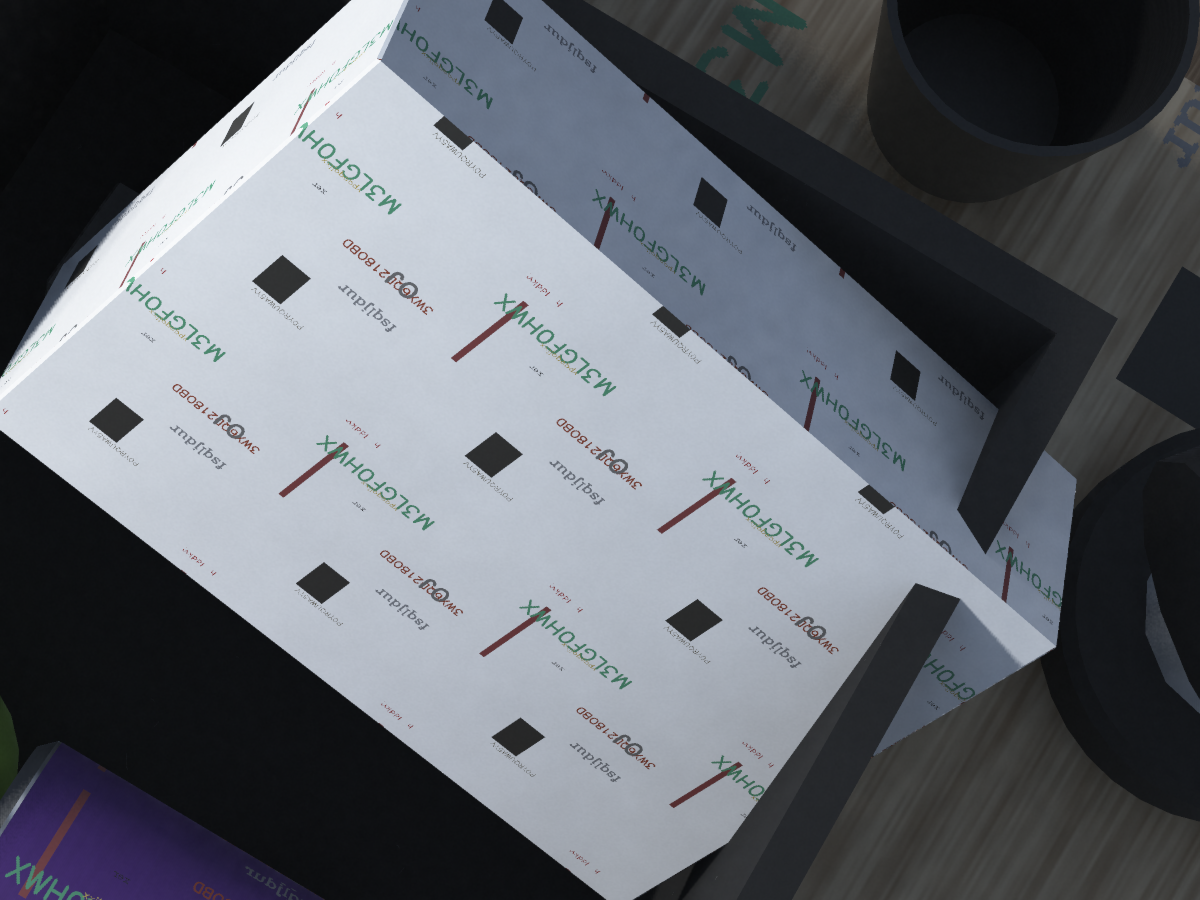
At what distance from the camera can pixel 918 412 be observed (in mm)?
751

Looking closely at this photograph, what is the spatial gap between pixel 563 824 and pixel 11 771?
16.2cm

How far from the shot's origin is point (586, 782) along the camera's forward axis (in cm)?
80.2

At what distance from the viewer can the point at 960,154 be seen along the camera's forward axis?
2.998ft

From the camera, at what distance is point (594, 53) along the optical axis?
732 millimetres

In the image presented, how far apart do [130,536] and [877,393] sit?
28.6 centimetres

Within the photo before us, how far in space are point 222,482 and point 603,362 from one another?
108mm

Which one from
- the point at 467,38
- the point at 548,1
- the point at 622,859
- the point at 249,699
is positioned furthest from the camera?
the point at 249,699

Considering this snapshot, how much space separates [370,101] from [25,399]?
133 millimetres

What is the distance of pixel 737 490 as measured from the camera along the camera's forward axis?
28.71 inches

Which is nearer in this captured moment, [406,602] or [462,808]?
[406,602]

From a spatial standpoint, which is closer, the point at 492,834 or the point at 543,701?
the point at 543,701

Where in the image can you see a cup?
[1018, 85]

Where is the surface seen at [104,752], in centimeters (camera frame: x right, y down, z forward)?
(-14.7, 9.0, 92.4)

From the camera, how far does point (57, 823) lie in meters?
0.798

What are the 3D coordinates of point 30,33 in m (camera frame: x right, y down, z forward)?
(-0.160, -0.117, 0.876)

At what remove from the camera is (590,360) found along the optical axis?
0.713m

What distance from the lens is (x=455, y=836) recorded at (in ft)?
3.052
